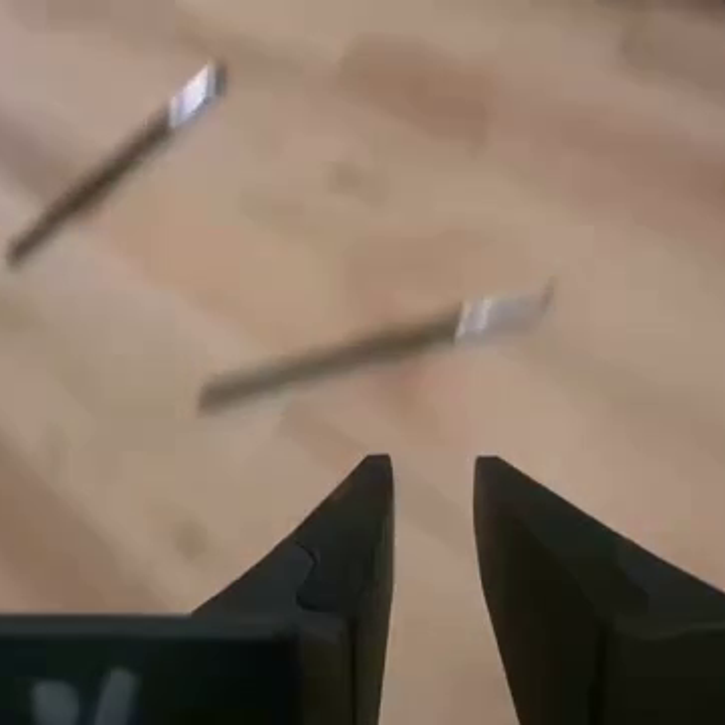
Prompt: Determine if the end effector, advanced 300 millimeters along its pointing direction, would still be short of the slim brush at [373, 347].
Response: No

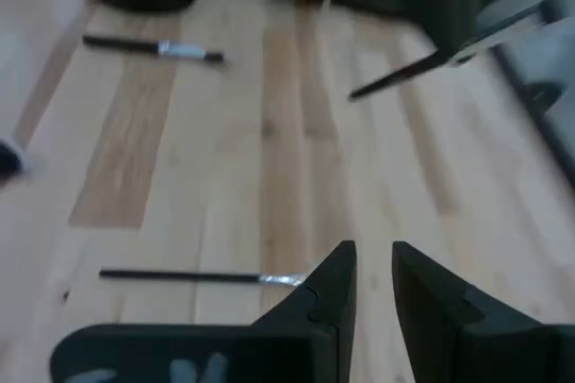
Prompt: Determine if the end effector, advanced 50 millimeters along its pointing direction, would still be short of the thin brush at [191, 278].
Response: Yes

